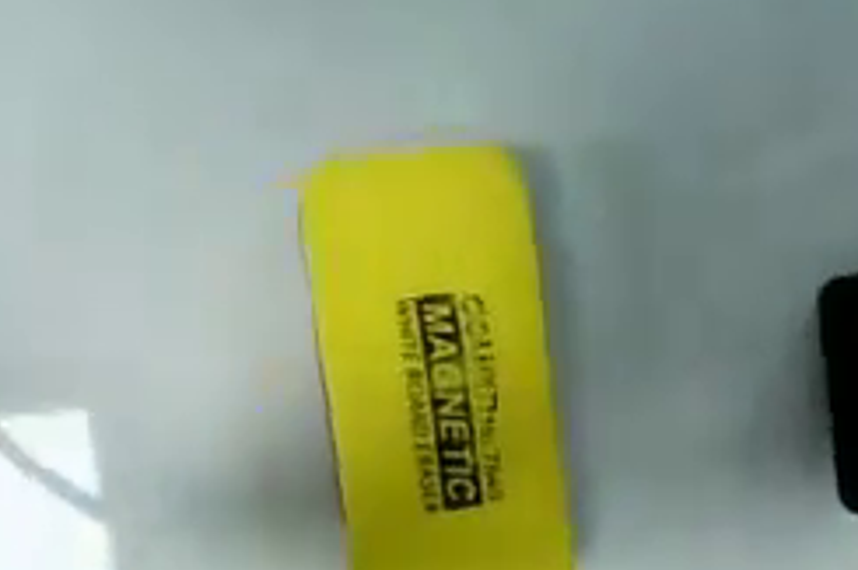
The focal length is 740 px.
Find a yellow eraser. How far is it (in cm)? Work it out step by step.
Pixel: (418, 236)
Opposite edges: (330, 412), (552, 381)
Size in the image = √((552 − 330)² + (412 − 381)²) = 224 px
True size ≈ 4.8 cm
Distance = focal length × true size ÷ size in the image = 740 × 4.8 ÷ 224 = 15.9 cm
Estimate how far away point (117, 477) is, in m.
0.175
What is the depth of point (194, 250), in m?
0.175
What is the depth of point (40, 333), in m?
0.172
